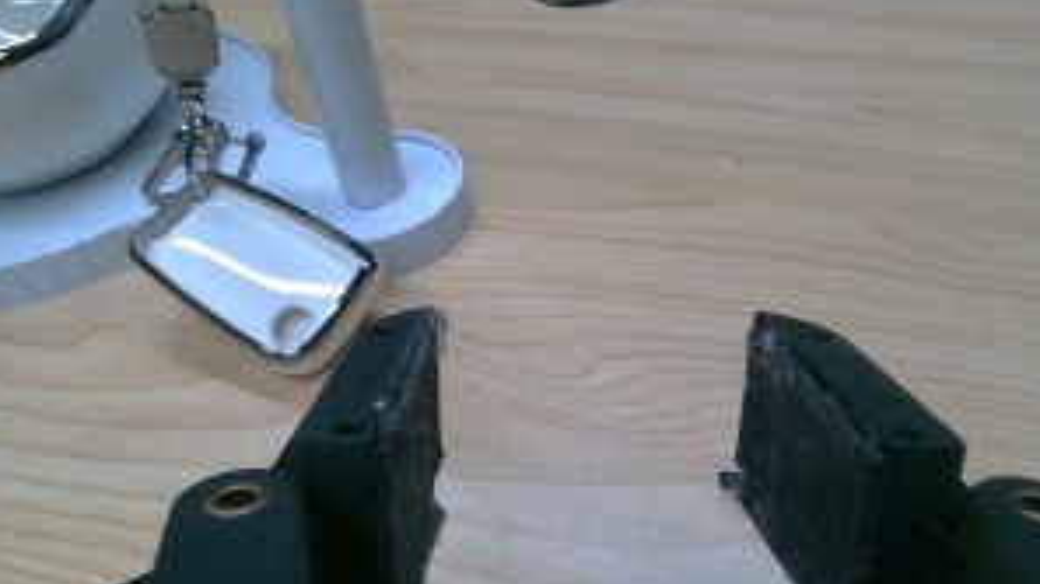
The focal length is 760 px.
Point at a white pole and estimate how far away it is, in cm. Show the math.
Position in the image: (323, 22)
Edge pixels: (307, 70), (374, 51)
Span in pixels = √((374 − 307)² + (70 − 51)²) = 70 px
True span ≈ 1.9 cm
Distance = focal length × true span ÷ span in pixels = 760 × 1.9 ÷ 70 = 20.6 cm
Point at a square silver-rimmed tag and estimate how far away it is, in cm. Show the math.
Position in the image: (260, 267)
Edge pixels: (217, 320), (300, 207)
Span in pixels = √((300 − 217)² + (320 − 207)²) = 140 px
True span ≈ 3.8 cm
Distance = focal length × true span ÷ span in pixels = 760 × 3.8 ÷ 140 = 20.6 cm
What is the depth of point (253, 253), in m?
0.209
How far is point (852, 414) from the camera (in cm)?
7.9
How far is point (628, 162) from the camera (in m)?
0.261
